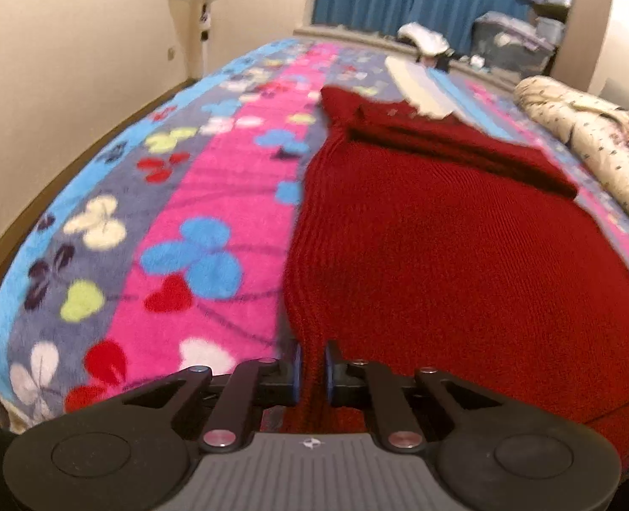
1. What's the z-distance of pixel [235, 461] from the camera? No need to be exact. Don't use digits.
Fifty millimetres
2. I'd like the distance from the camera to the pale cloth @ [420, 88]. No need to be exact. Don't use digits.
Eight hundred forty-four millimetres
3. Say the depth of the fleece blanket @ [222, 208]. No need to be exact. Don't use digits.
Two hundred fifty-three millimetres
